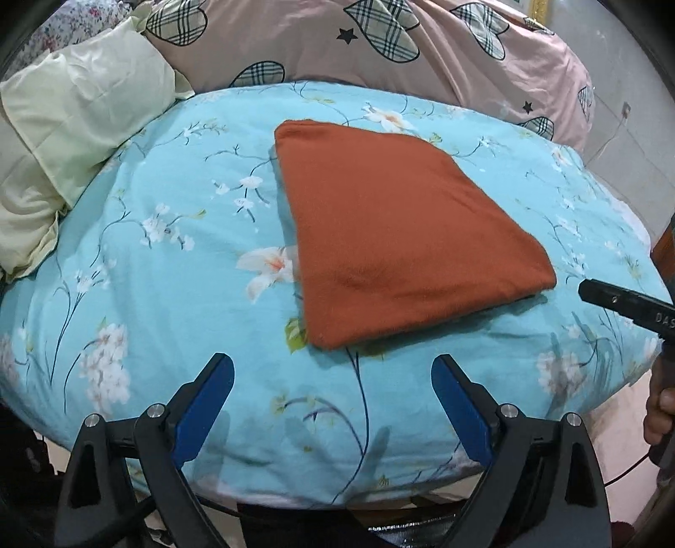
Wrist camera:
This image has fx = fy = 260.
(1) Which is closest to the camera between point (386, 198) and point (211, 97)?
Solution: point (386, 198)
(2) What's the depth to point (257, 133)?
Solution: 0.367 m
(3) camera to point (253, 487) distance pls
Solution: 0.126 m
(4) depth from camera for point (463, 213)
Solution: 0.236 m
